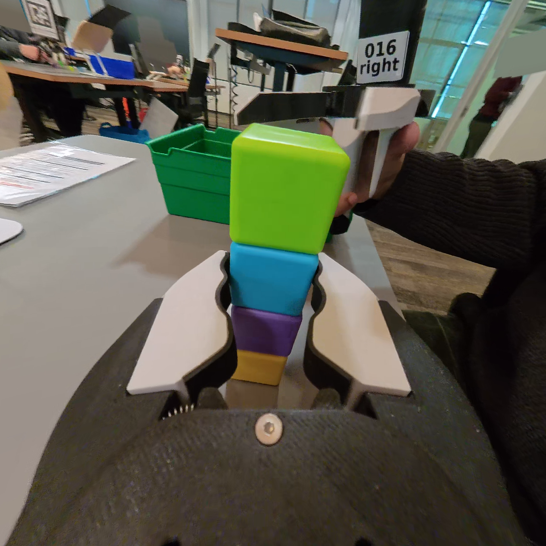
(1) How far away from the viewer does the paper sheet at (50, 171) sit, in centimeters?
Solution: 42.6 cm.
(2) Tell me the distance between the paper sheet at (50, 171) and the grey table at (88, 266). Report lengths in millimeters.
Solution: 325 mm.
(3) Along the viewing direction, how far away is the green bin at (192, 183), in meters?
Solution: 0.324 m.
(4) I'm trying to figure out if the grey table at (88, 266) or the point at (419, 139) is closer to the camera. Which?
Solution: The grey table at (88, 266).
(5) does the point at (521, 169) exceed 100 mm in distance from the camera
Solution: Yes.
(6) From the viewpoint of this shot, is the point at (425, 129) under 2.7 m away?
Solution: No.
